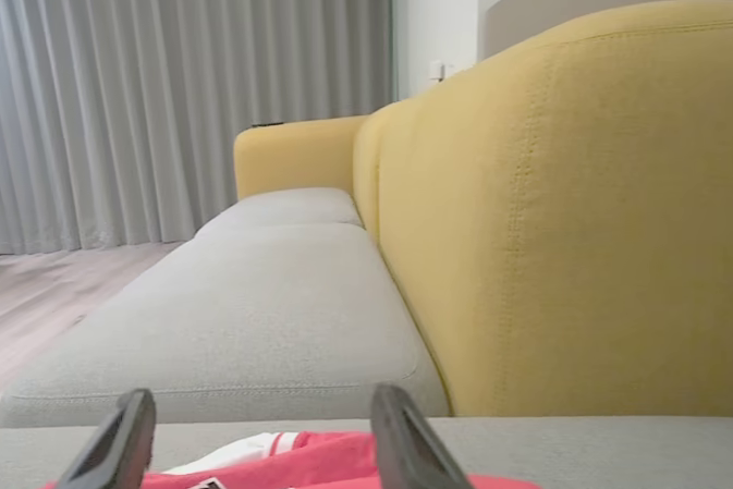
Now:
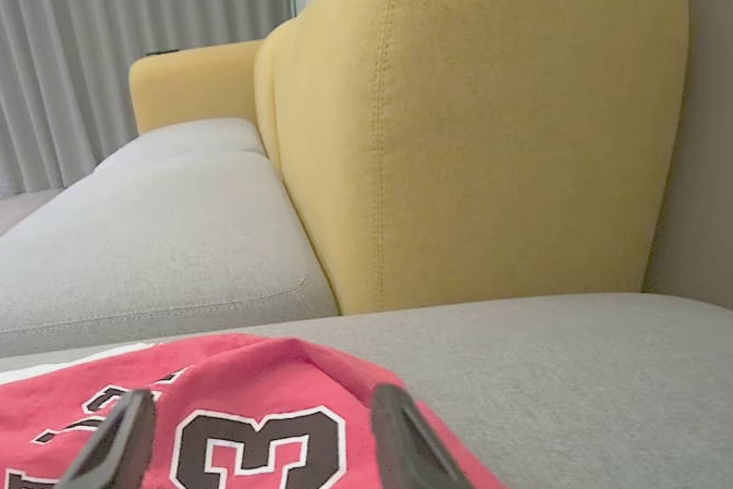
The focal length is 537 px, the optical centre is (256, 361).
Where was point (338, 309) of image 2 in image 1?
[449, 403]
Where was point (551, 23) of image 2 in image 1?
[710, 137]
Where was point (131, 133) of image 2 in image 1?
[229, 195]
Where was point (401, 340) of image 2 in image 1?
[541, 459]
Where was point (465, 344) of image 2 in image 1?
[616, 472]
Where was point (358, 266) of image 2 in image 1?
[478, 361]
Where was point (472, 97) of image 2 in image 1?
[619, 206]
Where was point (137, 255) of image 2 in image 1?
[248, 328]
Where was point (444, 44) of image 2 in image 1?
[593, 153]
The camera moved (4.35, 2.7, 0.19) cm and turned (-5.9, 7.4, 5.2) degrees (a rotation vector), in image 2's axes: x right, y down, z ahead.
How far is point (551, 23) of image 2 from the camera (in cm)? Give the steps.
In image 1: (710, 137)
Lens distortion: too large to triangulate
Estimated depth ≈ 43.1 cm
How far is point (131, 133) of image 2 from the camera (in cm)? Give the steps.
In image 1: (229, 195)
Lens distortion: small
With the camera's turn undone = (229, 195) rotated by (5.9, -7.4, -5.2) degrees = (138, 135)
Shift in x = 138 - 131 = 7 px, too small to triangulate
Estimated depth ≈ 353.1 cm
